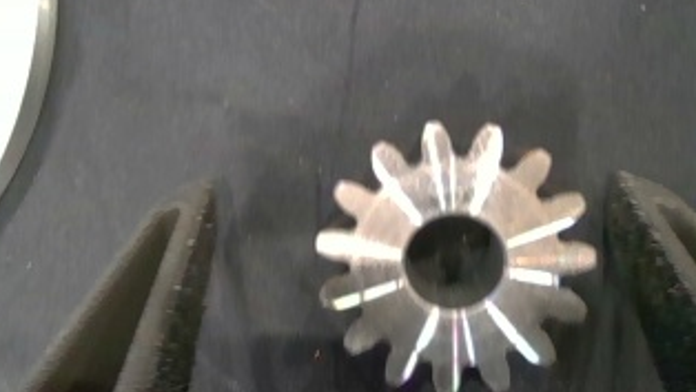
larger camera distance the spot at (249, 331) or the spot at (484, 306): spot at (249, 331)
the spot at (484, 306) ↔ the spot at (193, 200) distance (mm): 49
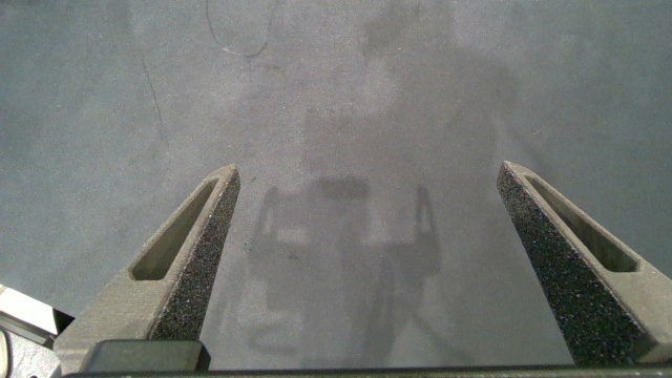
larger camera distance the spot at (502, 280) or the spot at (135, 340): spot at (502, 280)
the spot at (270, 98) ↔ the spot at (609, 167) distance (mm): 243
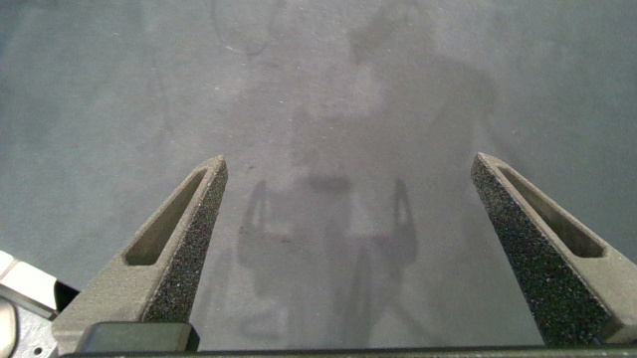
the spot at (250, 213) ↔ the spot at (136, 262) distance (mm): 157
